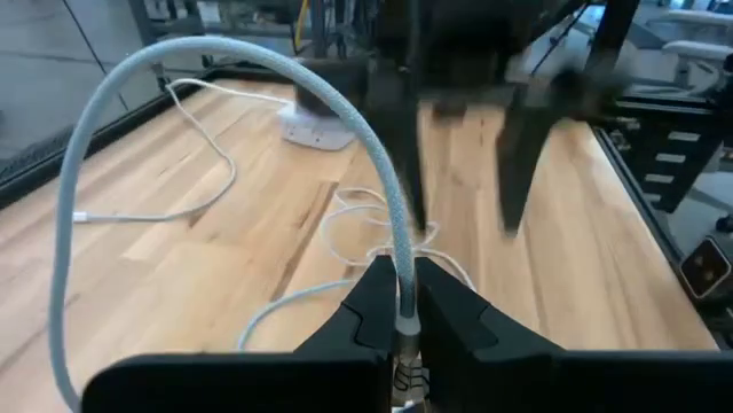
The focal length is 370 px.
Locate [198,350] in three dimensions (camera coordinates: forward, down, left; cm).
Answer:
(28.7, 10.9, 13.3)

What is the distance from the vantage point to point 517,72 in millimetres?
205

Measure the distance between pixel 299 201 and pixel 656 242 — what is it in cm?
39.7

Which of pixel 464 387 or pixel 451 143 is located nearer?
pixel 464 387

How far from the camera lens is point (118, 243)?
0.38 m

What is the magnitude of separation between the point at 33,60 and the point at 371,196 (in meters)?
3.89

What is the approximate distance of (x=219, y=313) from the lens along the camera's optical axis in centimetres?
31.4

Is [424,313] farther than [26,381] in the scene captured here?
No

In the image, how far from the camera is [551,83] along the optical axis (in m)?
0.20

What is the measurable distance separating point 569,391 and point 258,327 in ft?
0.99

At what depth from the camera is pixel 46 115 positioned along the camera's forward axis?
2.25 m

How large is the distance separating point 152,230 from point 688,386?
44.5 cm

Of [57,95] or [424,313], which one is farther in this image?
[57,95]

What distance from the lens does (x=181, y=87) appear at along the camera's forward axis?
0.68 meters

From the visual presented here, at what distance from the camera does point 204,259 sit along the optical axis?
0.36 m

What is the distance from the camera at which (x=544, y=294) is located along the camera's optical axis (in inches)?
13.36

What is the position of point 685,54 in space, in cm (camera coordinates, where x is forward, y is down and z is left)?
(104.7, -44.1, -90.0)
